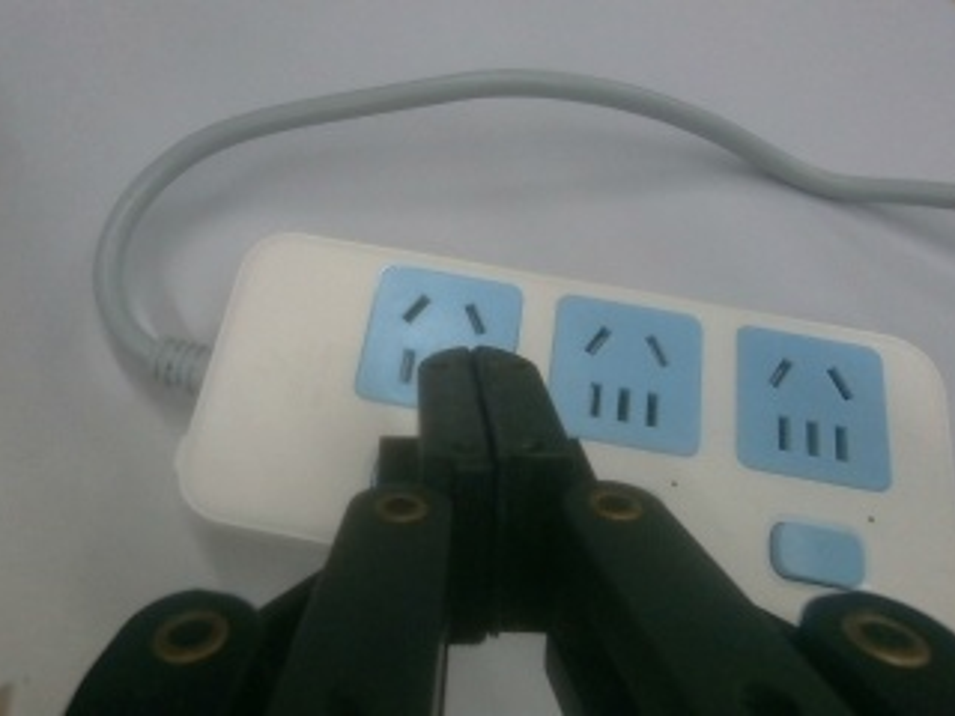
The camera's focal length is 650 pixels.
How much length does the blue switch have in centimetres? About 2.0 centimeters, I think.
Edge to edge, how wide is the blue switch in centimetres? Best guess: 1.1 centimeters.
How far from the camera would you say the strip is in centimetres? The camera is 14.1 centimeters from the strip.
